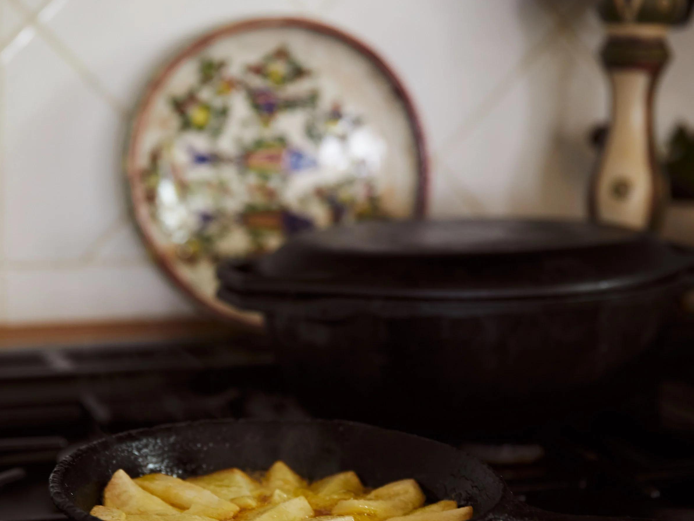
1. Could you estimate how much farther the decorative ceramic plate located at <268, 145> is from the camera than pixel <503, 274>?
304 mm
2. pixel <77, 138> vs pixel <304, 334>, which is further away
pixel <77, 138>
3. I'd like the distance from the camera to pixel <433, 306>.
1091 mm
